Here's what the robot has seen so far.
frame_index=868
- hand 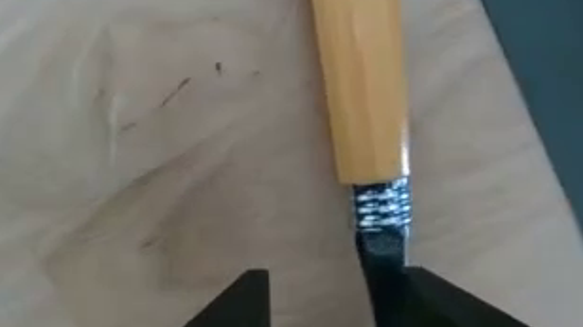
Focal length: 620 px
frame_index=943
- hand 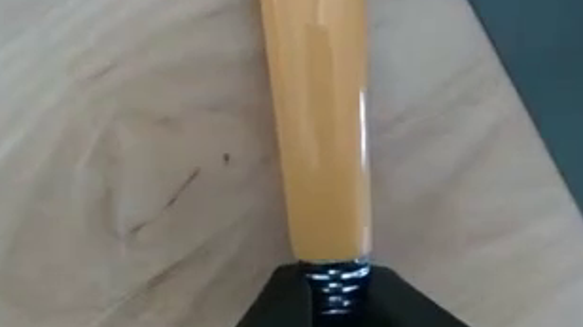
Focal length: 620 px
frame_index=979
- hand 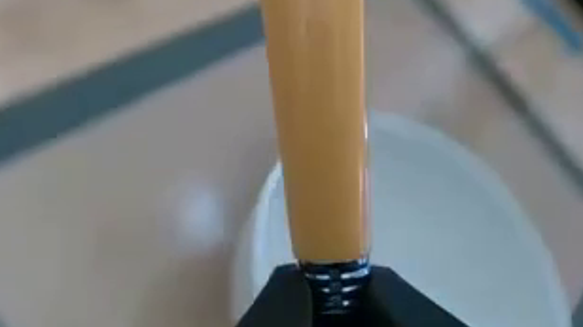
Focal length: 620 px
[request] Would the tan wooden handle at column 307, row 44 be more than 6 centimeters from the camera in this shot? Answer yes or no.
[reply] Yes
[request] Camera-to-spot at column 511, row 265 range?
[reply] About 27.1 centimeters
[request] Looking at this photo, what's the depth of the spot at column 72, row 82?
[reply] About 28.0 centimeters
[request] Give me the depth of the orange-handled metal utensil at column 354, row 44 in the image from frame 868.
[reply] About 10.7 centimeters
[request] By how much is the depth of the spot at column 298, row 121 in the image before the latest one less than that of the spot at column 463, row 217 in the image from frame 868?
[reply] 2.7 centimeters
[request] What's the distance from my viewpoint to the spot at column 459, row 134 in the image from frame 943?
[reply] About 11.0 centimeters
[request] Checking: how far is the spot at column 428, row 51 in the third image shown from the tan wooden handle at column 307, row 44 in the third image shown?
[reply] About 36.8 centimeters
